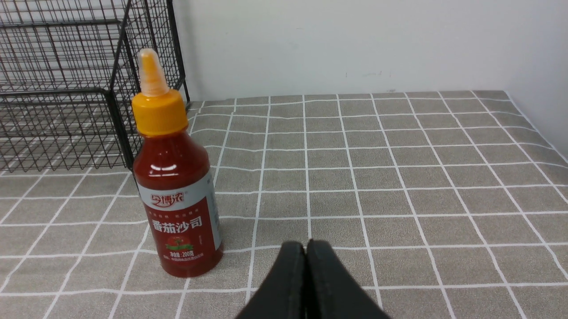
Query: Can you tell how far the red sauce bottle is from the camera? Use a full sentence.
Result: In camera coordinates, the red sauce bottle has a depth of 27.3 centimetres.
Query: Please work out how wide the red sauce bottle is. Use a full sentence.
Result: From the image, the width of the red sauce bottle is estimated at 5.1 centimetres.
